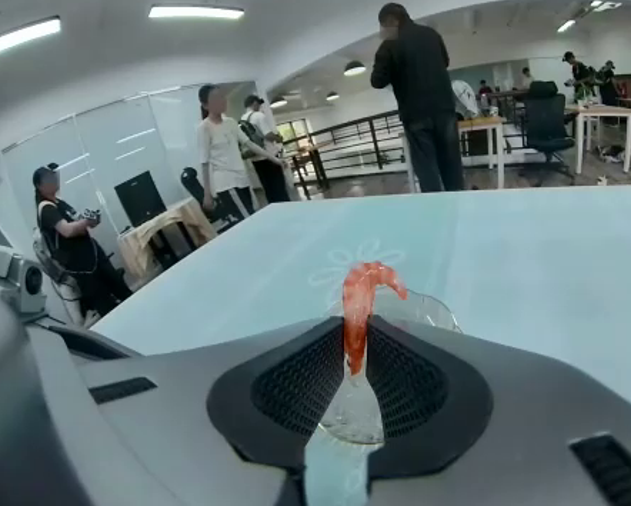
[request] In this picture, how far from the camera is the orange shrimp @ [356, 310]?
1. 8 cm
2. 4 cm
3. 5 cm
4. 11 cm
[reply] 4. 11 cm
[request] how far is it the orange shrimp @ [356, 310] to point [427, 222]
1. 33 cm
2. 22 cm
3. 49 cm
[reply] 1. 33 cm
[request] How far is point [387, 345] from me, looking through this camera?
1. 3 cm
2. 9 cm
3. 16 cm
4. 5 cm
[reply] 2. 9 cm
[request] So how far away from us is point [427, 222] in this picture?
1. 106 cm
2. 62 cm
3. 36 cm
4. 21 cm
[reply] 3. 36 cm
